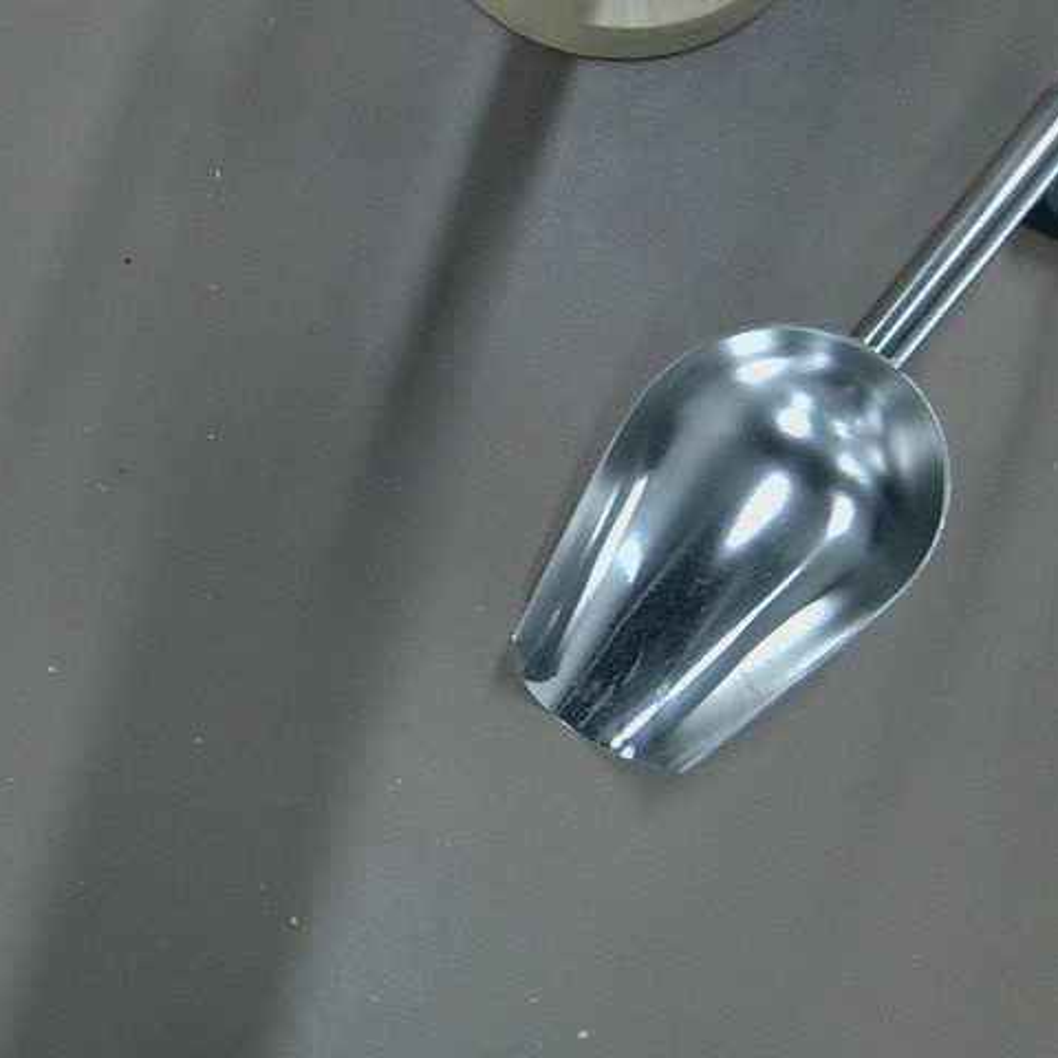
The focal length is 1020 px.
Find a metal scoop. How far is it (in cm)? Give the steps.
Location: (735, 552)
Opposite edges: (756, 329), (938, 538)
Span in pixels = √((938 − 756)² + (538 − 329)²) = 277 px
Actual span ≈ 8.0 cm
Depth = focal length × actual span / span in pixels = 1020 × 8.0 / 277 = 29.5 cm
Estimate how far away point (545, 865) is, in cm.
33.3
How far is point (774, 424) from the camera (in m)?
0.307
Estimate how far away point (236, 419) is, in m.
0.344
